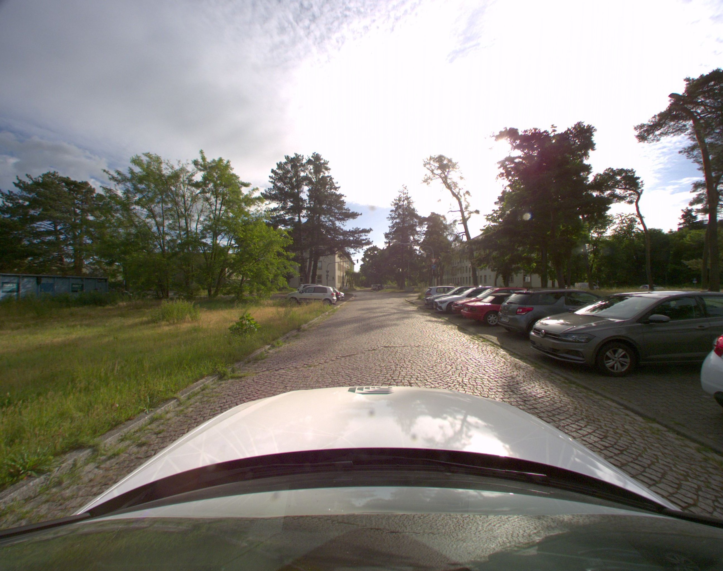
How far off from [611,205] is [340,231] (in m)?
28.9

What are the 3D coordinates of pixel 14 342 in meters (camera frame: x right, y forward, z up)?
(-9.05, 6.96, -1.48)

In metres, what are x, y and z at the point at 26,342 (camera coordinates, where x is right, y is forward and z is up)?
(-8.63, 6.86, -1.47)

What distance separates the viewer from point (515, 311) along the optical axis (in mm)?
7946

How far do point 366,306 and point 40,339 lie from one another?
16.1 m

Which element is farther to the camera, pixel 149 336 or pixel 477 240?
pixel 477 240

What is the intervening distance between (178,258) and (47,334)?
469 inches

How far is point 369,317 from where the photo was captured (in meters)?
12.8

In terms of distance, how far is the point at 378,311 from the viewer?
16.4 metres

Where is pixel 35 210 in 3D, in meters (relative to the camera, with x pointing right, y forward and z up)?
(-48.04, 39.29, 10.60)

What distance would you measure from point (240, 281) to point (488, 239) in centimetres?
1923

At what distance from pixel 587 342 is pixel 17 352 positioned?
11.4 metres

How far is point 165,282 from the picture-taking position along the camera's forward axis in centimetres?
1943

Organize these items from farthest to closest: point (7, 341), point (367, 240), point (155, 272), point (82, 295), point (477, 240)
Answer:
point (367, 240) → point (477, 240) → point (155, 272) → point (82, 295) → point (7, 341)

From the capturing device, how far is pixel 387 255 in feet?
210

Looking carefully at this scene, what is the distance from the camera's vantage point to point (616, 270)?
258ft

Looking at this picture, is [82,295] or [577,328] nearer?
[577,328]

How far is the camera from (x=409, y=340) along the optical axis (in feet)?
24.7

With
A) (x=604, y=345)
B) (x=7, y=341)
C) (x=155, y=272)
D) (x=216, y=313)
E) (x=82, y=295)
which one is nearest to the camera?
(x=604, y=345)

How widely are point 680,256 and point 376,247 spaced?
87.5 meters

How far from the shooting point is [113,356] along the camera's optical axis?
4.87 metres

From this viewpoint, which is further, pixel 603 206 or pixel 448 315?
pixel 603 206

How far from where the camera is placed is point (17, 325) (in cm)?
907
